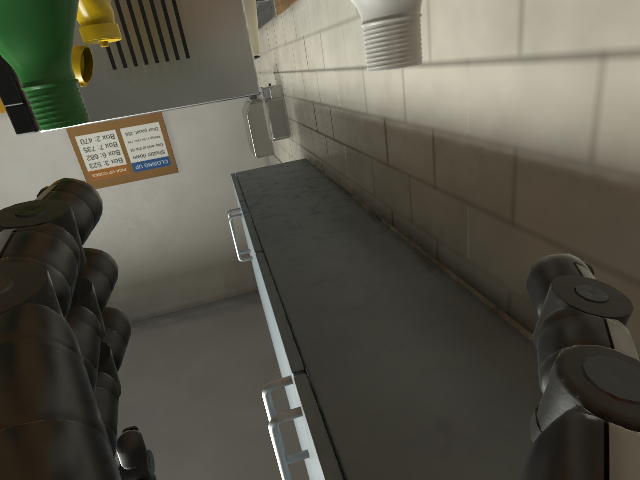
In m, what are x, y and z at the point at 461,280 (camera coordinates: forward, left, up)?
(0.694, -0.237, -0.068)

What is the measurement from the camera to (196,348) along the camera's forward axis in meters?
2.822

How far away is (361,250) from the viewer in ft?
2.801

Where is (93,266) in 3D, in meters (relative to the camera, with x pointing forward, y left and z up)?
(0.122, 0.067, -0.008)

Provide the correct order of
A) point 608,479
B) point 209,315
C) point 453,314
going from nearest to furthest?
point 608,479 < point 453,314 < point 209,315

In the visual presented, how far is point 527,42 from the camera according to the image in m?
0.441

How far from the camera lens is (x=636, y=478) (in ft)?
0.210

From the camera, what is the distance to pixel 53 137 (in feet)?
8.755

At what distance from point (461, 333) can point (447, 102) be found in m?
0.336

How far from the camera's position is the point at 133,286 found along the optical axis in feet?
10.351

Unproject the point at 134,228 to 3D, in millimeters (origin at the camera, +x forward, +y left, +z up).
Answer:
(3004, 1346, 83)

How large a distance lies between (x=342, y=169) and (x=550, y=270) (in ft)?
3.737

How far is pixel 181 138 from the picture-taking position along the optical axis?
2870 mm

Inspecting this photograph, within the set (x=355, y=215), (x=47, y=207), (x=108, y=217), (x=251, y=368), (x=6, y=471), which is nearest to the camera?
(x=6, y=471)

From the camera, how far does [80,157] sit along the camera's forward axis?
8.986ft

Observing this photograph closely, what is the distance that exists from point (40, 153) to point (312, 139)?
2.128 metres

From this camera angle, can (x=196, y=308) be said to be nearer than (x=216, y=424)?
No

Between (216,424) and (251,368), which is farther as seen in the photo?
(251,368)

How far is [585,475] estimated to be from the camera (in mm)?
65

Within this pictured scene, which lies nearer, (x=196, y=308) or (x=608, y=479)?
(x=608, y=479)

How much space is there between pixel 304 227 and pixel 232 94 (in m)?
0.401

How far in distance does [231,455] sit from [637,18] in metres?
2.169

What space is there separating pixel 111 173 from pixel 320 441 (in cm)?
285.1
